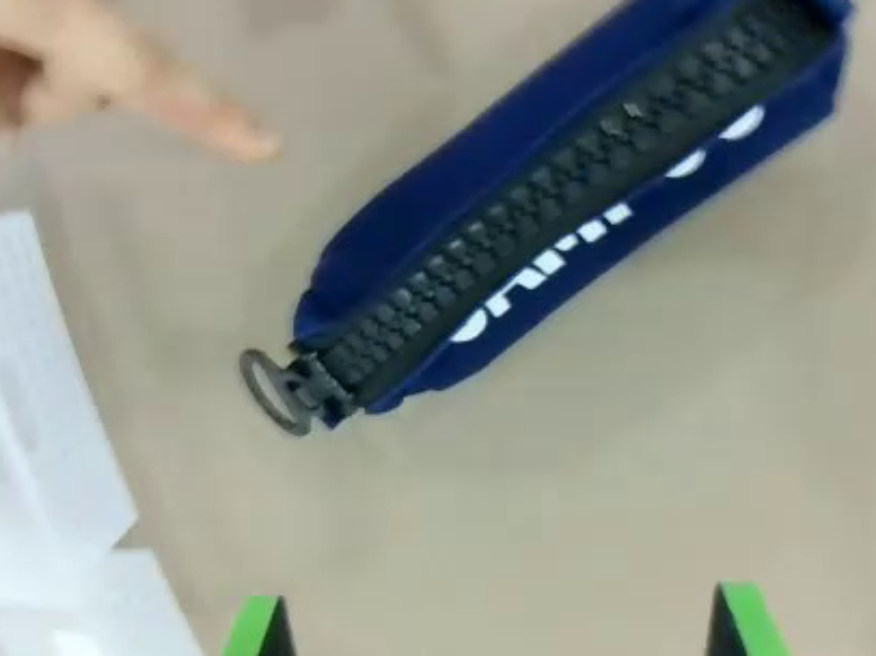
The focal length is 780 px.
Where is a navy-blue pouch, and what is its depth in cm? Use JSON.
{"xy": [717, 63], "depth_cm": 18.5}
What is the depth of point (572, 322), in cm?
31.6
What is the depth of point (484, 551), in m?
0.37
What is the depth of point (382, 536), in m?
0.39
